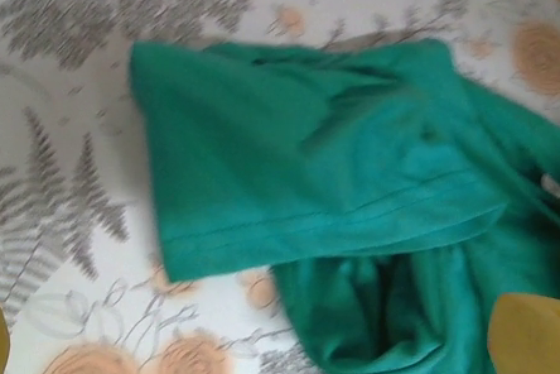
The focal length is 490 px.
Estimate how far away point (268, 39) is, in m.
0.246
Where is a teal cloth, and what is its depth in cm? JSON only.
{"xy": [370, 174], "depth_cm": 19.5}
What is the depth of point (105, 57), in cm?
22.6
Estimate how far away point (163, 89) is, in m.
0.199
